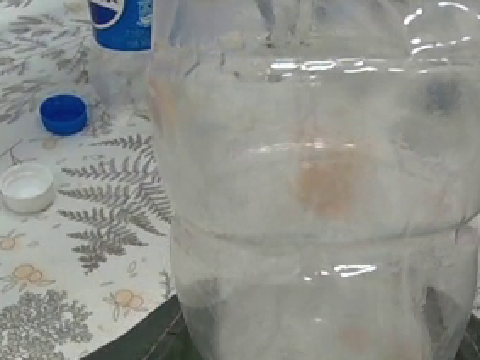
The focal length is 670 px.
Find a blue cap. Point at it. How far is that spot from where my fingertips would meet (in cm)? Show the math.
Where the fingertips would meet: at (321, 304), depth ~ 14.9 cm
Blue cap: at (63, 114), depth ~ 45.6 cm
Forward = object depth - fingertip depth = 45.6 - 14.9 = 30.7 cm
Right of the fingertips ~ -18.0 cm
Down from the fingertips ~ -9.3 cm
Straight-line distance = sqrt(forward**2 + right**2 + down**2) = sqrt(30.7**2 + (-18.0)**2 + (-9.3)**2) = 36.8 cm
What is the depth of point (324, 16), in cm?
8.9
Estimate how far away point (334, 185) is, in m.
0.091
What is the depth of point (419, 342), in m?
0.099
